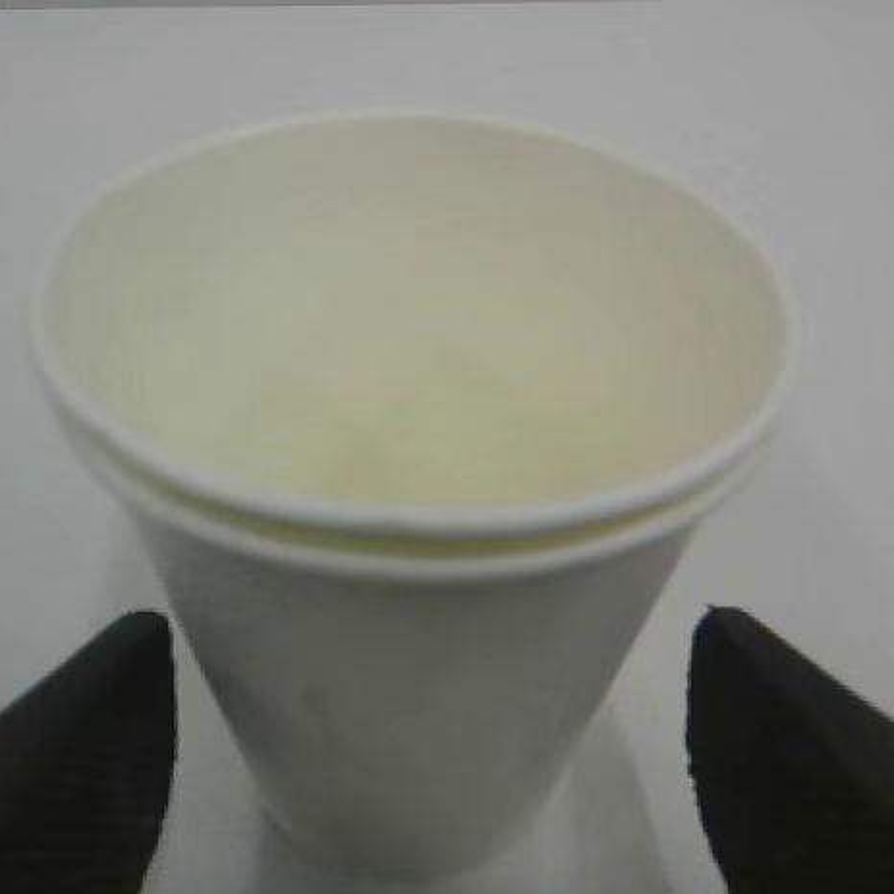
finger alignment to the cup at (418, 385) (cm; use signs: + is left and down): (0, -3)
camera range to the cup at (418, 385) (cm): 15
